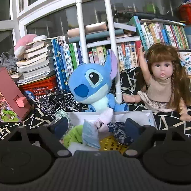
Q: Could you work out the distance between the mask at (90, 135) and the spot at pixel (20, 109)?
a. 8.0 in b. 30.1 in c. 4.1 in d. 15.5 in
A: d
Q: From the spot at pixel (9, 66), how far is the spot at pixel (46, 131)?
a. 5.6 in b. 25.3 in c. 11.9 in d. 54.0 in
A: b
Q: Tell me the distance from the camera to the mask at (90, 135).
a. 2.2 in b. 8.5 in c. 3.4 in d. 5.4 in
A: b
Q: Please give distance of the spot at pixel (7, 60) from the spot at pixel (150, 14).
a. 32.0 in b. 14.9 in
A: a
